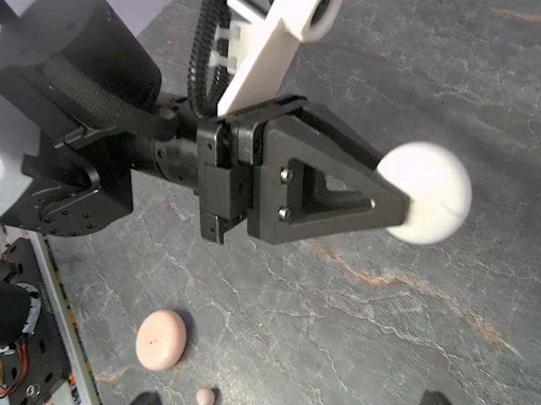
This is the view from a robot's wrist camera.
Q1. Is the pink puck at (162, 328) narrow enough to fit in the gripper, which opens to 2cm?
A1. No

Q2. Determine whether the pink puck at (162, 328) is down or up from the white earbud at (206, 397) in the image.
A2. up

